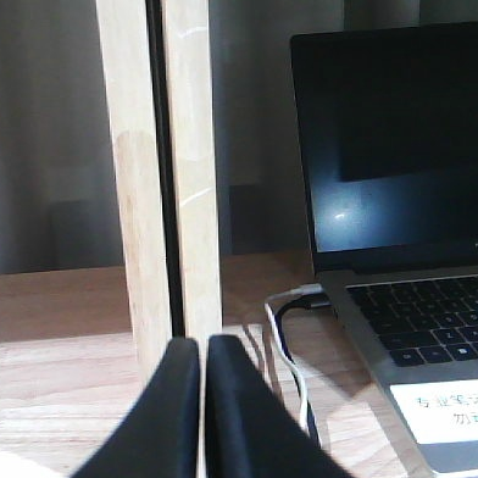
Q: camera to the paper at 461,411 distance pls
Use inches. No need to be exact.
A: 14
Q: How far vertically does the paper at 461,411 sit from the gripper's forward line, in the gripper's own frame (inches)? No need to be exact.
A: down: 6
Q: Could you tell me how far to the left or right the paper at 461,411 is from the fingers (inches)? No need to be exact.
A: right: 6
